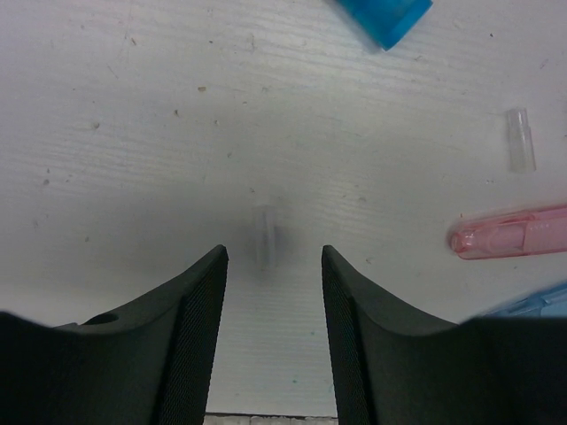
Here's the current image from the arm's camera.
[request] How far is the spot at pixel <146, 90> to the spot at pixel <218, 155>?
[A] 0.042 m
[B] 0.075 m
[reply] [A] 0.042 m
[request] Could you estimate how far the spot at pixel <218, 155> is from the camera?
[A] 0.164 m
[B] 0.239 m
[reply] [A] 0.164 m
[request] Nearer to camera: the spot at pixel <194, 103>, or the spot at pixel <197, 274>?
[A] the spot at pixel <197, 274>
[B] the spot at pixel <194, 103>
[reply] [A] the spot at pixel <197, 274>
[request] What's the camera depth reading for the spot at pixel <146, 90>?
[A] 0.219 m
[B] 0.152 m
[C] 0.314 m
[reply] [B] 0.152 m
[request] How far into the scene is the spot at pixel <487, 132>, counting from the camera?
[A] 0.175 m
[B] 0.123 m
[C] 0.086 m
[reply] [A] 0.175 m
